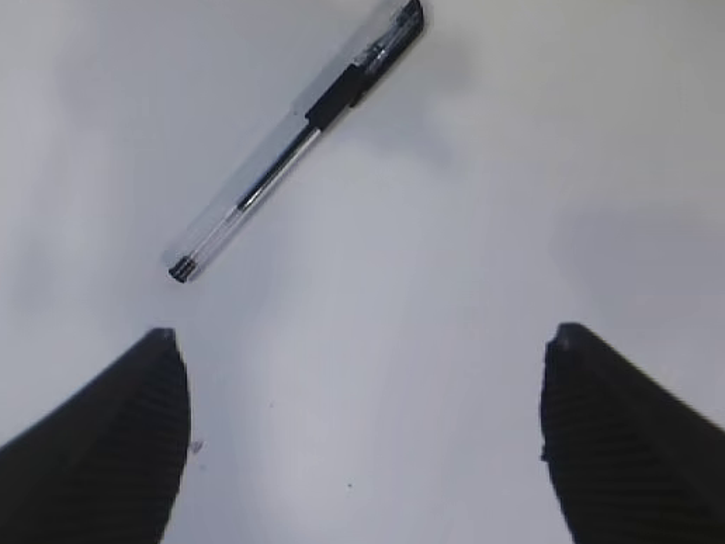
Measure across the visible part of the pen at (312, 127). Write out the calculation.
Physical size ~ 14.8 cm
Endpoints: (176, 278), (422, 7)
Size in pixels = sqrt((422 - 176)**2 + (278 - 7)**2) = 366 px
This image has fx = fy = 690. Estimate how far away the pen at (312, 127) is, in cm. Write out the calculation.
Distance = focal length * physical size / size in pixels = 690 * 14.8 / 366 = 27.9 cm
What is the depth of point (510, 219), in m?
0.297
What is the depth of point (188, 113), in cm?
28.0
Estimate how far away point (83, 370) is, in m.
0.275
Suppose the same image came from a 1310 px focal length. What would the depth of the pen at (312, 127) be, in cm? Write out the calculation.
Distance = focal length * physical size / size in pixels = 1310 * 14.8 / 366 = 53.0 cm
